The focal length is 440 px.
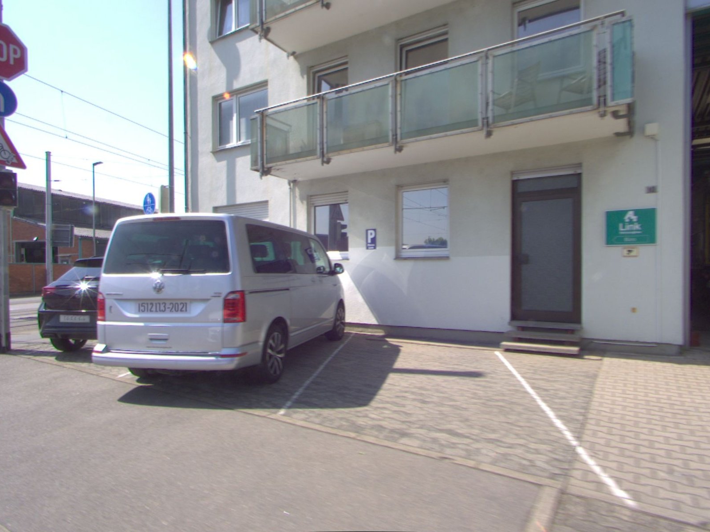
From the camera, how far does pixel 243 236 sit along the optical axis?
4.74m

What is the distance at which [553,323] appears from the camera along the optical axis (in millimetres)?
7106

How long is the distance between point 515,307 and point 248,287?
489 cm

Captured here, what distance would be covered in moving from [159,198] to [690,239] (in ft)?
37.4

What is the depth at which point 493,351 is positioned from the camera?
6.78m

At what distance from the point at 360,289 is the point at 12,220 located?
36407 mm

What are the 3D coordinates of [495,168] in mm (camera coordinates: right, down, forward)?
(2415, -1613, 7525)

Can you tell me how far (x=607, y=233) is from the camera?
6.62 meters

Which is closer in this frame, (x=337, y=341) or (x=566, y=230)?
(x=566, y=230)

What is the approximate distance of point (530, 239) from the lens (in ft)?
24.2

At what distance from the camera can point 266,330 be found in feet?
16.2

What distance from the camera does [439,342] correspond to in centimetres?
765

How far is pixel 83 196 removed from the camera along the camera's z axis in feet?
138

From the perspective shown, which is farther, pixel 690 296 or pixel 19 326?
pixel 19 326

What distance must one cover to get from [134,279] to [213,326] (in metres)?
1.03

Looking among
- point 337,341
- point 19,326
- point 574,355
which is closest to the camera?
point 574,355

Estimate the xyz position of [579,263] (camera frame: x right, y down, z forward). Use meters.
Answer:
(3.62, -0.04, 6.97)

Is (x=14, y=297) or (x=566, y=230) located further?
(x=14, y=297)

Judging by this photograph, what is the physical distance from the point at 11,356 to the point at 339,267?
5.17 m

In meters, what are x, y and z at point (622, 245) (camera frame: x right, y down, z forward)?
(4.00, -0.29, 6.47)

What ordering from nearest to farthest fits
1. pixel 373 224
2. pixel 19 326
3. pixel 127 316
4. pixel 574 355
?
1. pixel 127 316
2. pixel 574 355
3. pixel 373 224
4. pixel 19 326

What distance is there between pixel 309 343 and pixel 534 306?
3891mm

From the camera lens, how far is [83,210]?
1556 inches
